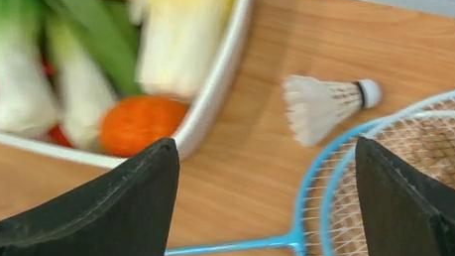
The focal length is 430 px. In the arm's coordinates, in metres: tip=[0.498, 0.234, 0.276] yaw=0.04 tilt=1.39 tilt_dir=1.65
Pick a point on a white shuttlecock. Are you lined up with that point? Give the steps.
White shuttlecock: at (325, 101)
Going straight down, the gripper lands at: (321, 255)
Error right in the image ≈ 0.015 m
Error up in the image ≈ 0.120 m
Image right, in the arm's axes = (cos(yaw), sin(yaw)) = (cos(0.04), sin(0.04)) = (0.999, 0.040)
Image up, in the arm's axes = (-sin(yaw), cos(yaw)) = (-0.040, 0.999)
Move = error right × image right + error up × image up = 0.015 × (0.999, 0.040) + 0.120 × (-0.040, 0.999) = (0.010, 0.120) m
Target = tip + move = (0.498, 0.234) + (0.010, 0.120) = (0.508, 0.354) m
Distance to move = √(0.010² + 0.120²) = 0.120 m
Lined up (within 0.02 m)? 0.120 ≥ 0.02, so no
